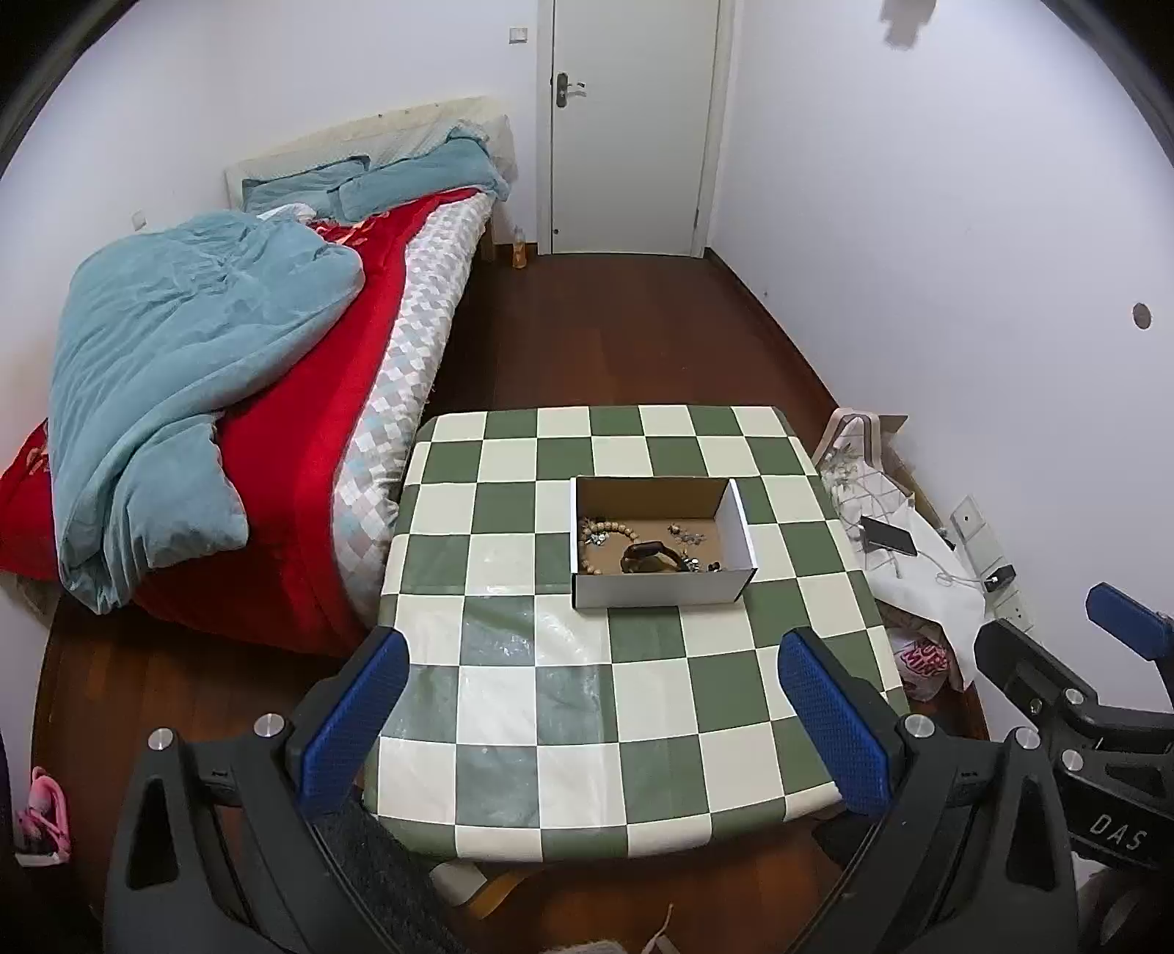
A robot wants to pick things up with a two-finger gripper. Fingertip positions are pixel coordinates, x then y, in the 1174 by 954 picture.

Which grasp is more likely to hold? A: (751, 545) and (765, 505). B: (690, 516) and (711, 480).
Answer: B

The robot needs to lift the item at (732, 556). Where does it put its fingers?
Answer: [[547, 532], [597, 525]]

